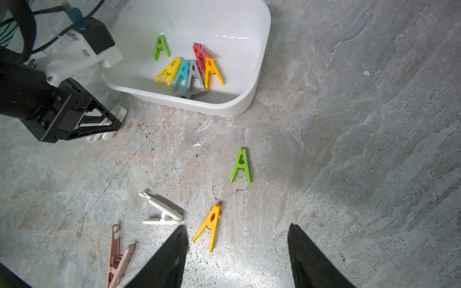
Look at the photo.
Query: Which is closer to your fingertips, the white clothespin seen at (120, 111) or the white storage box seen at (242, 74)?
Result: The white storage box, it's closer.
